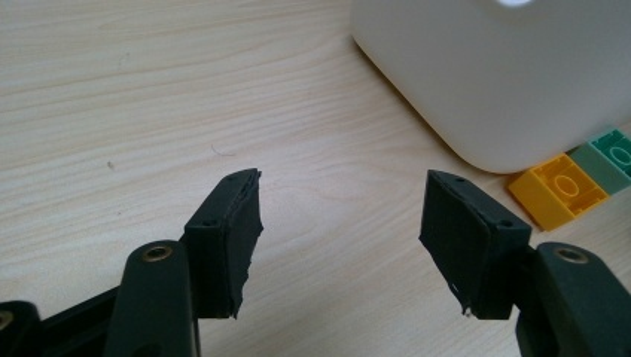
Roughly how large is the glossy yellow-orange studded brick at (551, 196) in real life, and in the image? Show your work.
Actual size ≈ 3.8 cm
Endpoints: (530, 215), (582, 171)
Size in the image = sqrt((582 - 530)^2 + (215 - 171)^2) = 68 px
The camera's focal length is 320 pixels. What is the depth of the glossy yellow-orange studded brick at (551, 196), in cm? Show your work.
Distance = focal length * actual size / size in the image = 320 * 3.8 / 68 = 17.9 cm
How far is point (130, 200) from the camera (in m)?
0.15
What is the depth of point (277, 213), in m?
0.16
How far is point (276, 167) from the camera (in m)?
0.18
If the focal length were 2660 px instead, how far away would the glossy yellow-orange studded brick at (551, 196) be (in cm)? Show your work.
Distance = focal length * actual size / size in the image = 2660 * 3.8 / 68 = 148.6 cm
